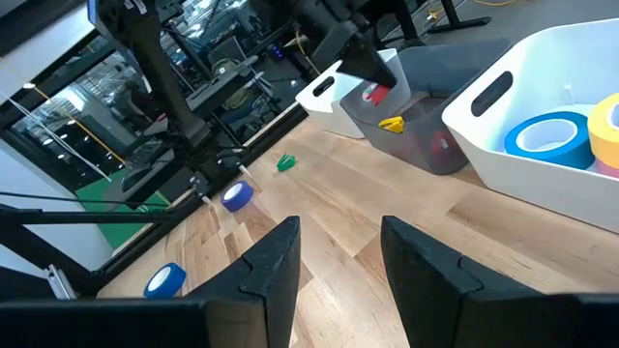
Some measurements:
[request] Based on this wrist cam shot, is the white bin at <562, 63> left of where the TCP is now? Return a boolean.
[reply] False
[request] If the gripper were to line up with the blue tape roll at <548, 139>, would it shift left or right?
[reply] Right
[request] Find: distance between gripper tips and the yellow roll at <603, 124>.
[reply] About 20.8 centimetres
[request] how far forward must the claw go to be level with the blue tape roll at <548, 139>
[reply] About 16.1 centimetres
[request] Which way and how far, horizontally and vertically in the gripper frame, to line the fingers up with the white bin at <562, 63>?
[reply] 21.4 centimetres to the right, 5.2 centimetres up
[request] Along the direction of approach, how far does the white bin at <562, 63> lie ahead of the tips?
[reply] About 20.1 centimetres
